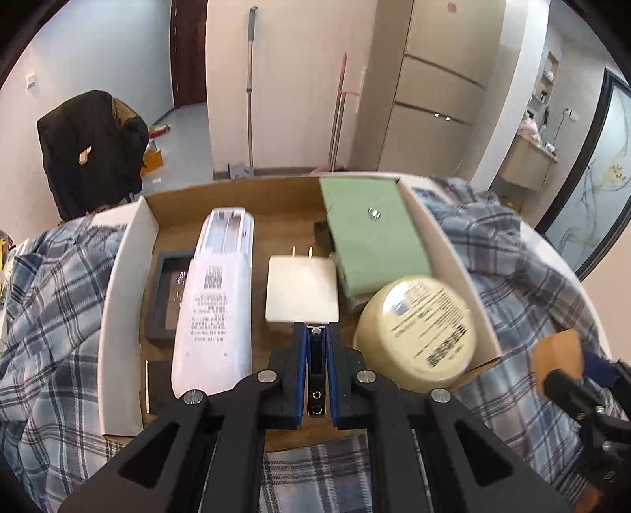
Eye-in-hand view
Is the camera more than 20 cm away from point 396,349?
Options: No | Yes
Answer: No
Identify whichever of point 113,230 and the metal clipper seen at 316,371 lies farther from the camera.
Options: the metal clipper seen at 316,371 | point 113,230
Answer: point 113,230
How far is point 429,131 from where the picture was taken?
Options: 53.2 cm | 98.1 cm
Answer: 98.1 cm
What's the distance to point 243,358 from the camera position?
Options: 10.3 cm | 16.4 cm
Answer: 10.3 cm
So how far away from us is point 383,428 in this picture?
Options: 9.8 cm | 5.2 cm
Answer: 5.2 cm
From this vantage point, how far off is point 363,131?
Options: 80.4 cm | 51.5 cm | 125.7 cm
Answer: 125.7 cm
